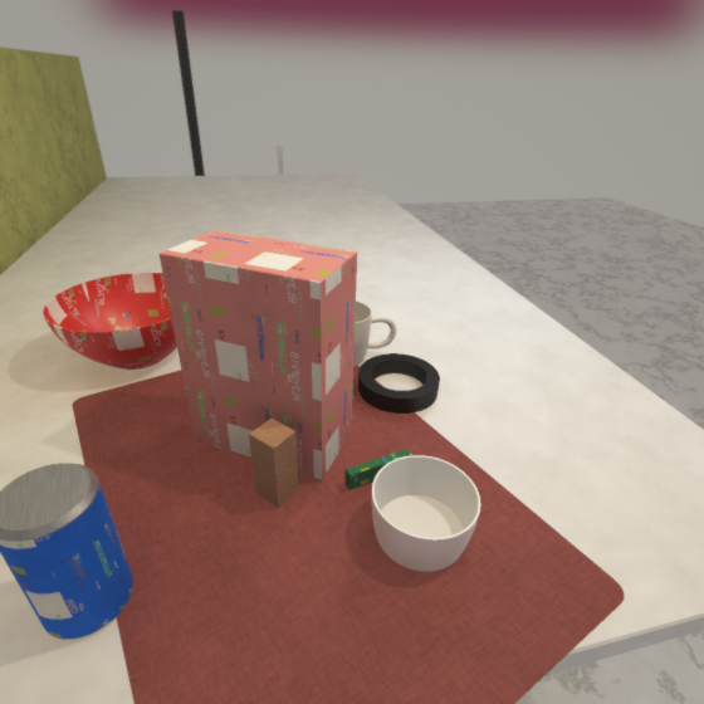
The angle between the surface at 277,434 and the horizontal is 1°.
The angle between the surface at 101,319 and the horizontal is 52°.
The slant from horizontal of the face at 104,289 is 75°.
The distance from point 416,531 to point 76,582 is 0.278m.
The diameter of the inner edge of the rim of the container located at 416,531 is 0.093m.
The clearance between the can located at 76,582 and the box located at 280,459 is 0.127m.
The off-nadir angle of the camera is 59°.
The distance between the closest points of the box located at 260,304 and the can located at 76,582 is 0.154m.
